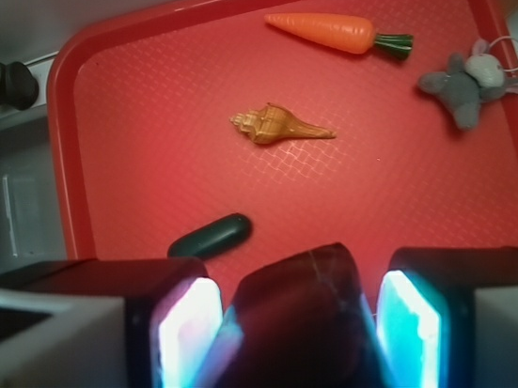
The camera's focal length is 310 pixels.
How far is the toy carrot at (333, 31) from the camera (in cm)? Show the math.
Actual size ≈ 12.6 cm
Edges: (265, 20), (412, 44)
Apparent size = √((412 - 265)² + (44 - 20)²) = 149 px
Distance = focal length · actual size / apparent size = 310 · 12.6 / 149 = 26.2 cm
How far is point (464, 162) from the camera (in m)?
0.261
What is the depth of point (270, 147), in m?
0.263
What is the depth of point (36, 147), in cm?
29.3
